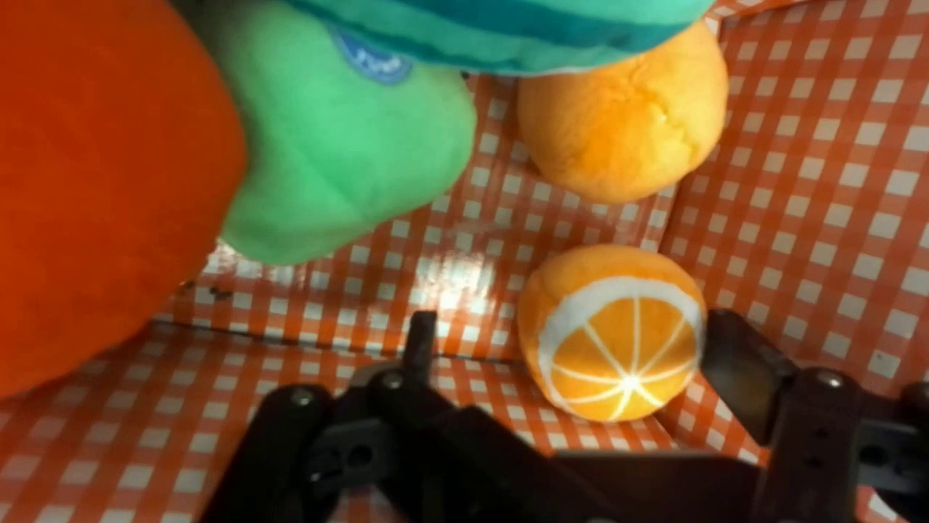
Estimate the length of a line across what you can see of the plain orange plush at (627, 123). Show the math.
Physical span ≈ 5.3 cm
Endpoints: (530, 156), (727, 90)
Span in the image = √((727 - 530)² + (156 - 90)²) = 208 px
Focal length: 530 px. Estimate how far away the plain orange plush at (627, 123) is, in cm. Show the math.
Distance from the camera = focal length × physical span / span in the image = 530 × 5.3 / 208 = 13.5 cm
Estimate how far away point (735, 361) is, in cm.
13.9
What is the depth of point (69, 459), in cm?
11.3
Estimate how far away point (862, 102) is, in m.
0.139
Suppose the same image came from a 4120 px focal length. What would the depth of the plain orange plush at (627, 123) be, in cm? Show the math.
Distance from the camera = focal length × physical span / span in the image = 4120 × 5.3 / 208 = 105.0 cm
